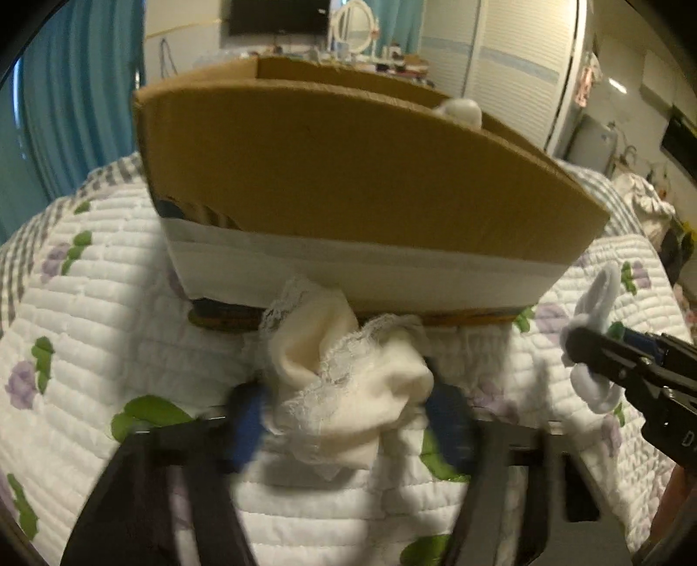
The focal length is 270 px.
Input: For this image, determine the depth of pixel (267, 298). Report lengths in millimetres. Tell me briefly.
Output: 99 millimetres, roughly.
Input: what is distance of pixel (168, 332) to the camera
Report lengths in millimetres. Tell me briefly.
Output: 117 millimetres from the camera.
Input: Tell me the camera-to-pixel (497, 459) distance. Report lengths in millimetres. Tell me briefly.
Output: I'd estimate 54 millimetres.
